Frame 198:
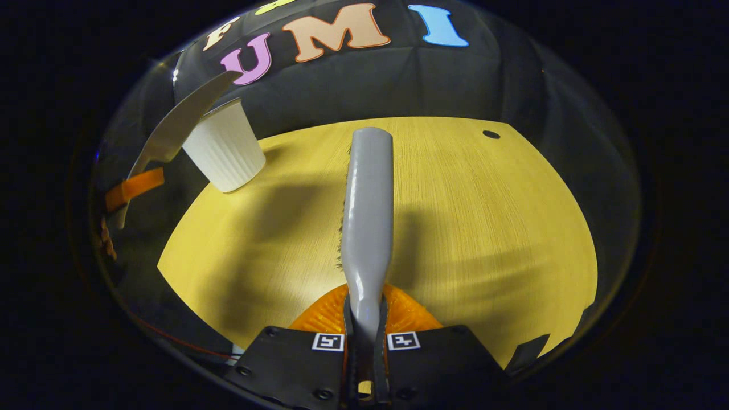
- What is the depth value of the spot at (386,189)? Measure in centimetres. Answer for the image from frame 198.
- Roughly 11.3 cm.
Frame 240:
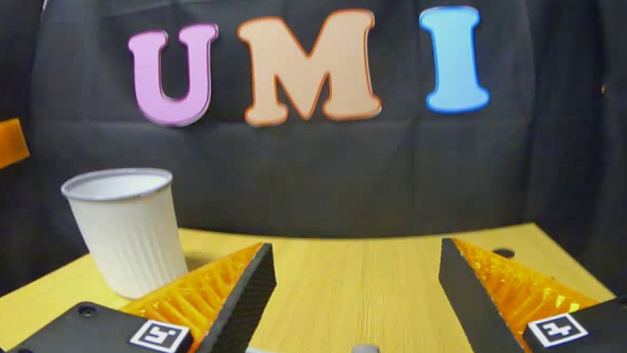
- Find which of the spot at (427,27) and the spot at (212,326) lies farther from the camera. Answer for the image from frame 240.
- The spot at (427,27).
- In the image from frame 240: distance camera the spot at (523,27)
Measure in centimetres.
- Roughly 54.7 cm.
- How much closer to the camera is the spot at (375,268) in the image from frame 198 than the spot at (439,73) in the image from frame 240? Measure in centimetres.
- 49.1 cm.
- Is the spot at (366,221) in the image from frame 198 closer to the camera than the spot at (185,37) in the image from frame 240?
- Yep.
